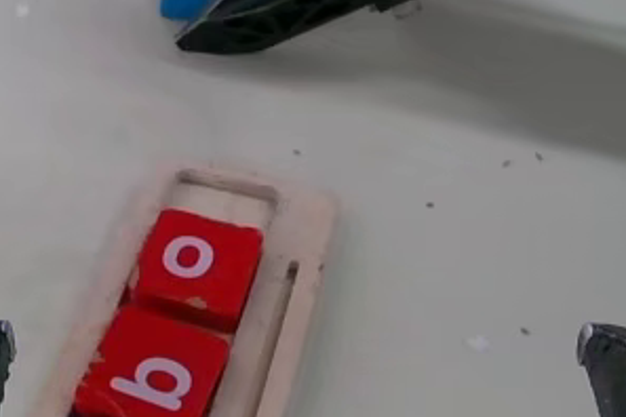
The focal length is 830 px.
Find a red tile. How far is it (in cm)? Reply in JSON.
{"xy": [154, 371], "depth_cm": 20.6}
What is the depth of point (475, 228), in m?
0.256
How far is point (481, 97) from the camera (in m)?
0.294
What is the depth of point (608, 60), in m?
0.314
